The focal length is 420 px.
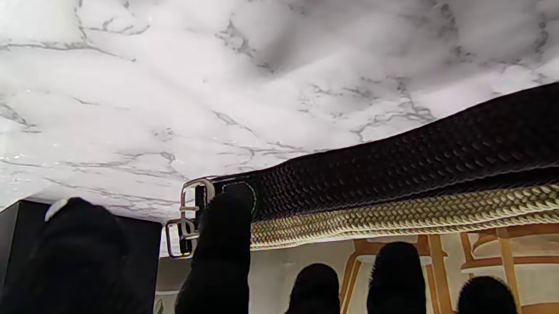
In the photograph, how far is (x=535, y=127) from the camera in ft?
0.536

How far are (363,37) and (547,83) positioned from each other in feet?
0.271

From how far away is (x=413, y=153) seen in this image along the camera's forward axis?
0.663ft

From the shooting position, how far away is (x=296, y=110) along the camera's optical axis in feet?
0.641

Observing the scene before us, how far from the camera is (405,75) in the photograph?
6.44 inches

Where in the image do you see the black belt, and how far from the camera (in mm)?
(493, 145), 171 mm

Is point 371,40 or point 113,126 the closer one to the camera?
point 371,40

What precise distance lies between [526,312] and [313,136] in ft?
1.652

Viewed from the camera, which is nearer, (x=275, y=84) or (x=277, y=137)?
(x=275, y=84)

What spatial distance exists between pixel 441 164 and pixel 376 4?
0.089m

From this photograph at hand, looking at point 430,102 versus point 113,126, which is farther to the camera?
point 113,126

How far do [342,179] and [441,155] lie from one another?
5.7 cm

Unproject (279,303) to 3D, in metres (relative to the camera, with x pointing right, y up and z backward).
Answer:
(0.001, -0.269, -0.745)

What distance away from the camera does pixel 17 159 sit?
0.276 metres

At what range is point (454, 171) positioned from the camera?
7.18 inches

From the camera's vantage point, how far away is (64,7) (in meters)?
0.133

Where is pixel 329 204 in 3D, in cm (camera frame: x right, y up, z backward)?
(2.8, -2.7, -23.3)

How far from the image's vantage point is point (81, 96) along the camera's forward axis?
0.189m
